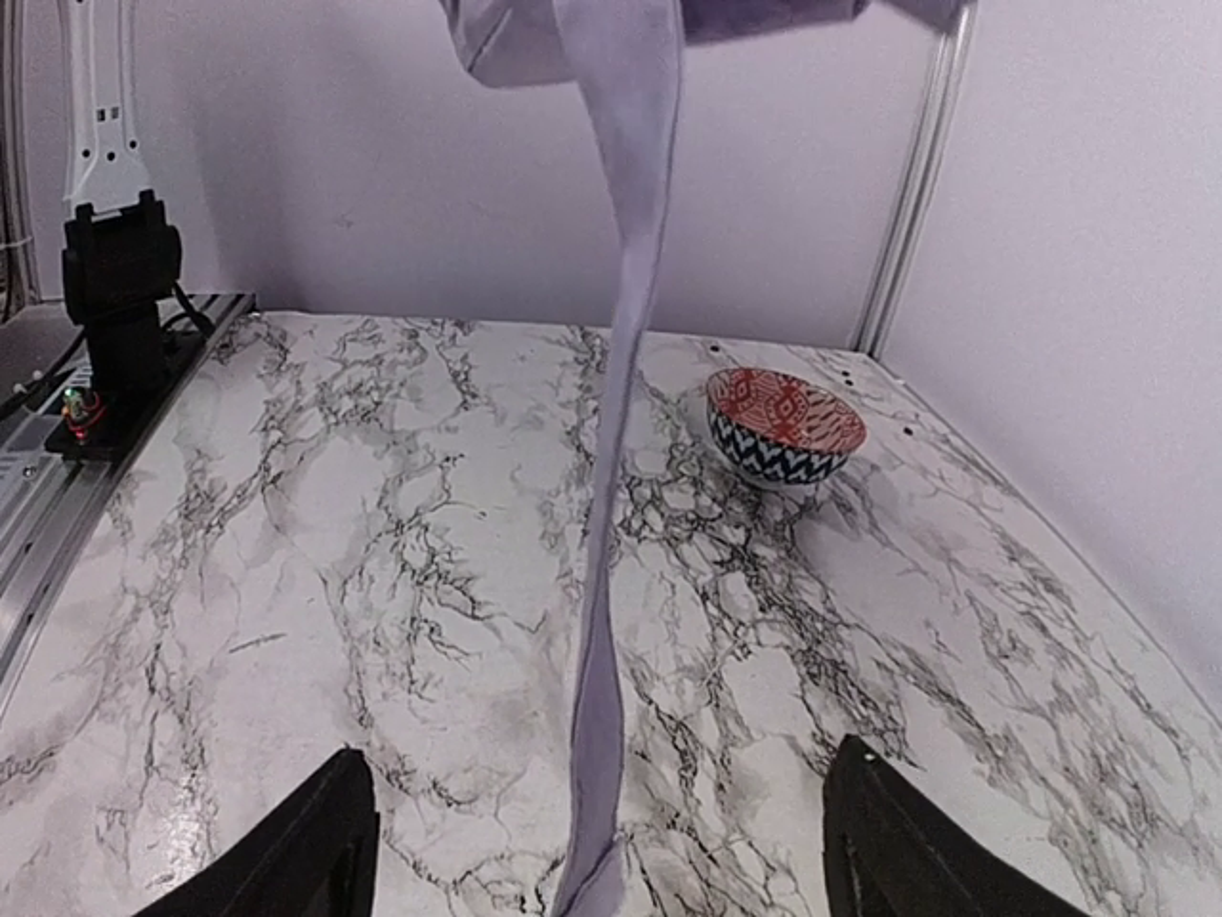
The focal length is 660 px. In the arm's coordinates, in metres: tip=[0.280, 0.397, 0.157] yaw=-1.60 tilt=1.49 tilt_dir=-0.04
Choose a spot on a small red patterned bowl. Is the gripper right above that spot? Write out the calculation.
Small red patterned bowl: at (766, 444)
Going straight down, the gripper lands: below the picture
Gap right in the picture ≈ 0.122 m
Gap up in the picture ≈ 0.295 m
Picture right, in the arm's axes = (cos(yaw), sin(yaw)) = (cos(-1.60), sin(-1.60)) = (-0.029, -1.000)
Picture up, in the arm's axes = (-sin(yaw), cos(yaw)) = (1.000, -0.029)
Move = gap right × picture right + gap up × picture up = 0.122 × (-0.029, -1.000) + 0.295 × (1.000, -0.029) = (0.291, -0.131) m
New position = tip + move = (0.280, 0.397) + (0.291, -0.131) = (0.571, 0.266) m
Distance to move = √(0.291² + (-0.131)²) = 0.319 m
Lined up (within 0.02 m)? 0.319 ≥ 0.02, so no
